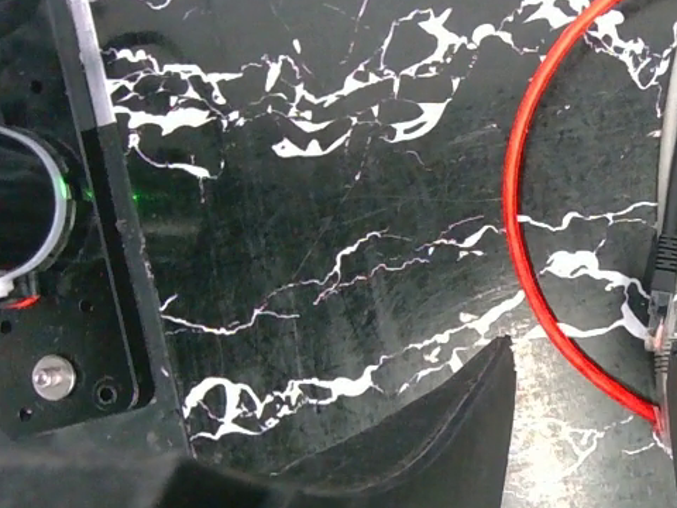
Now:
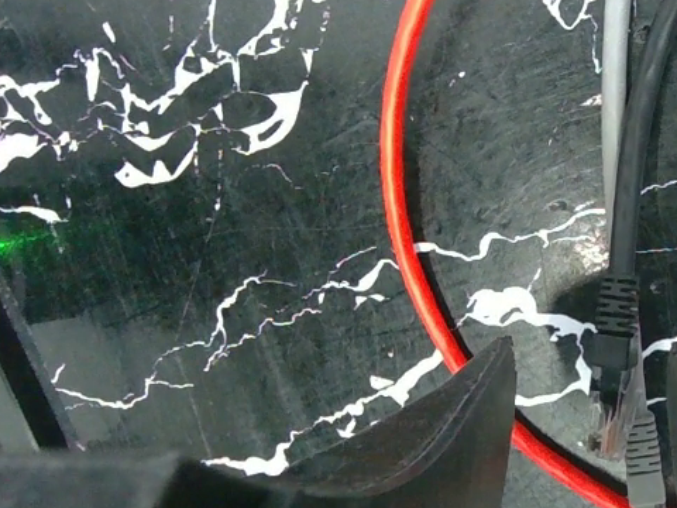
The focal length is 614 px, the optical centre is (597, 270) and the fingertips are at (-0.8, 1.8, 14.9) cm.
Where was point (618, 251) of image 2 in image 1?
[669, 222]
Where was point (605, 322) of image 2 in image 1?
[662, 263]
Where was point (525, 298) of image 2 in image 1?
[590, 259]
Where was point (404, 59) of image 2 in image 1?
[539, 90]
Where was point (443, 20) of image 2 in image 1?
[560, 72]
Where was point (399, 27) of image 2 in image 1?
[538, 69]
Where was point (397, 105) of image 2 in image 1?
[528, 118]
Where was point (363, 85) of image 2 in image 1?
[493, 105]
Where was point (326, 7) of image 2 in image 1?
[476, 53]
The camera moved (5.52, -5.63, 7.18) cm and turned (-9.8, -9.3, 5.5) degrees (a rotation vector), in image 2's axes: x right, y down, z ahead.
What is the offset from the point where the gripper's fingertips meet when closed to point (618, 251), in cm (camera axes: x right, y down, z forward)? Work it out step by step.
Same point in image 1: (669, 222)
Lens distortion: small
Without the rotation = (669, 222) rotated by (9.8, 9.3, -5.5) degrees = (766, 98)
Shift in y = 98 - 251 = -153 px
Pixels from centre = 98 - 270 = -172 px
Depth = (focal length * move down - pixels from centre * move ahead) / shift = (614 * (-5.63) - (-172) * 7.18) / (-153) = (-3456.82 - (-1234.96)) / (-153) = -2221.86 / (-153) = 14.5 cm
Right of the camera = (x - centre x) * depth / focal length = (618 - 597) * 14.5 / 614 = 0.5 cm
Down from the camera = (y - centre y) * depth / focal length = (251 - 270) * 14.5 / 614 = -0.4 cm
Offset = (right, down, depth) - fingertips = (0.5, -0.4, 14.5) - (-0.8, 1.8, 14.9) = (1.3, -2.2, -0.4) cm
Between the fingers? maybe
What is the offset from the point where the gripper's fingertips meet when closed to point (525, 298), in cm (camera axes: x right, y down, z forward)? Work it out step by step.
Same point in image 1: (590, 259)
Lens distortion: small
Without the rotation = (590, 259) rotated by (9.8, 9.3, -5.5) degrees = (685, 148)
Shift in x = 685 - 525 = 160 px
Pixels from centre = 685 - 597 = 88 px
Depth = (focal length * move right - pixels from centre * move ahead) / shift = (614 * 5.52 - 88 * 7.18) / 160 = (3389.28 - 631.84) / 160 = 2757.44 / 160 = 17.2 cm
Right of the camera = (x - centre x) * depth / focal length = (525 - 597) * 17.2 / 614 = -2.0 cm
Down from the camera = (y - centre y) * depth / focal length = (298 - 270) * 17.2 / 614 = 0.8 cm
Offset = (right, down, depth) - fingertips = (-2.0, 0.8, 17.2) - (-0.8, 1.8, 14.9) = (-1.2, -1.0, 2.3) cm
Between the fingers? no
